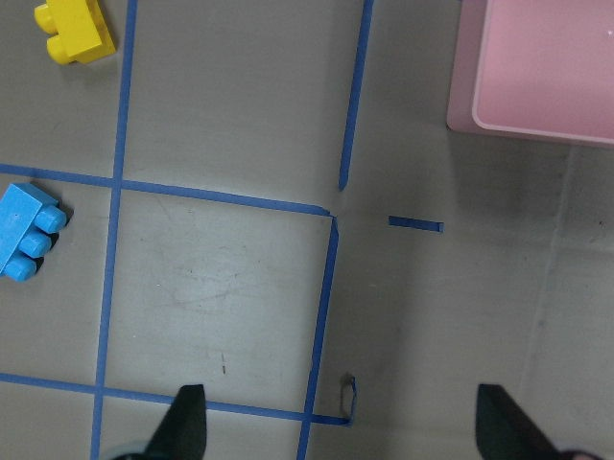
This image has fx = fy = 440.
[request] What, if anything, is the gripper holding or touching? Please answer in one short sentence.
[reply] The gripper does not appear to be holding anything.
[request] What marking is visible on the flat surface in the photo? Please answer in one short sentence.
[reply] The surface is marked with blue lines that form a partial grid.
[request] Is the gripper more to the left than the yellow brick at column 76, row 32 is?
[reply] nope
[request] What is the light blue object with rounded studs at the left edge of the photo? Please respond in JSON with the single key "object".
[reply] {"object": "toy building brick"}
